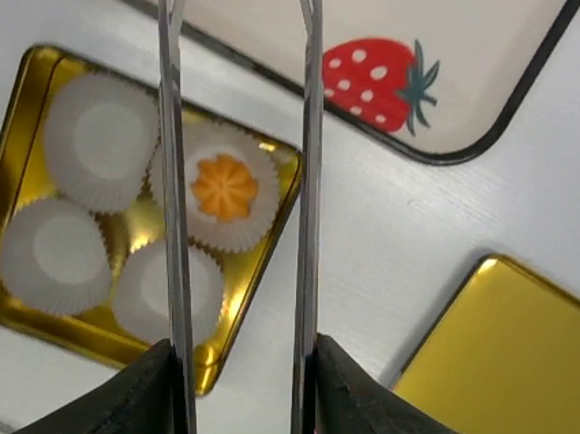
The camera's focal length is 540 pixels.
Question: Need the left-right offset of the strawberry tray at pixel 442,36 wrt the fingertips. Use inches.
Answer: right: 4.7 inches

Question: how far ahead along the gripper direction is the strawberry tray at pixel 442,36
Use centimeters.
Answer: 25.4 centimeters

